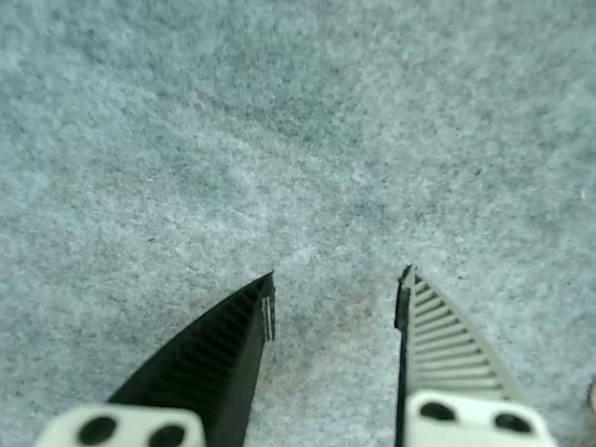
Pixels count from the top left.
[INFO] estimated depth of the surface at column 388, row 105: 0.119 m
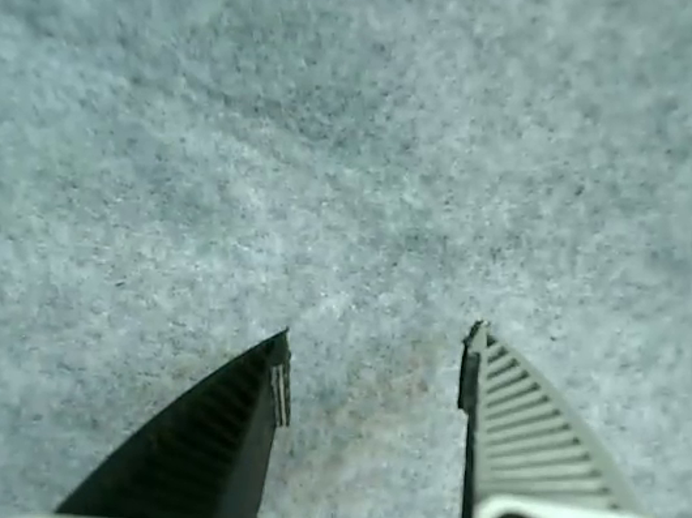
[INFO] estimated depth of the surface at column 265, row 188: 0.128 m
